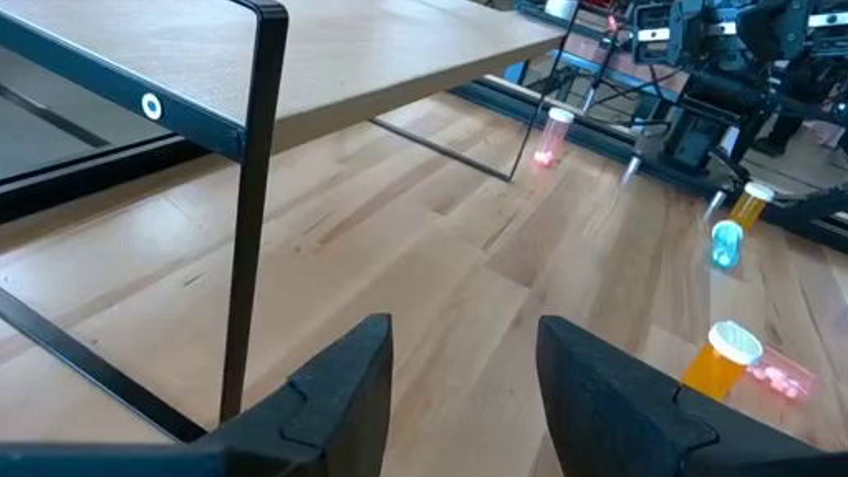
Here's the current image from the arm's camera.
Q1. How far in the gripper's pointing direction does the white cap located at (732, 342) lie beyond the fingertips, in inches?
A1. Roughly 6.1 inches.

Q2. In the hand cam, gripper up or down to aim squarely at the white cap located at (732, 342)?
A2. Down.

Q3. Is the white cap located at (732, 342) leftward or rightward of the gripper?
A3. Right.

